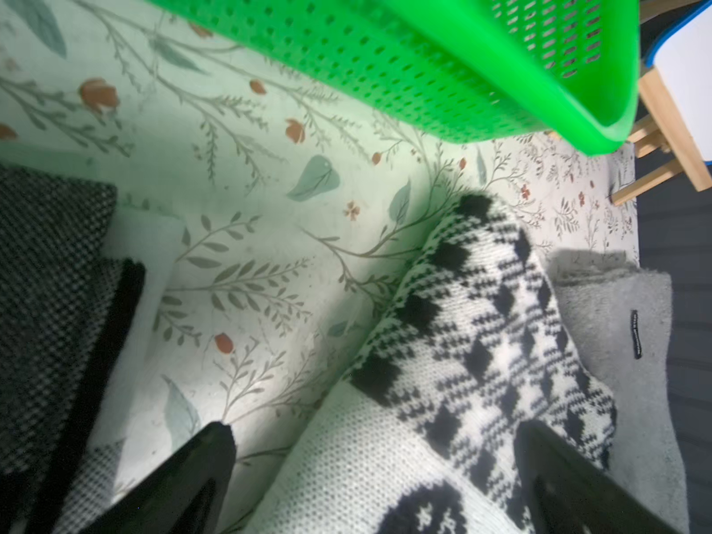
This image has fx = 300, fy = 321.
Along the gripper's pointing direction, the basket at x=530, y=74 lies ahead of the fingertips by 5 centimetres.
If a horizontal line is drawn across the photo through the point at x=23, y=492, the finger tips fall above it.
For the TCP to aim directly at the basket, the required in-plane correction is 5 centimetres right and 10 centimetres up.
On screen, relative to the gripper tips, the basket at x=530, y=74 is higher.
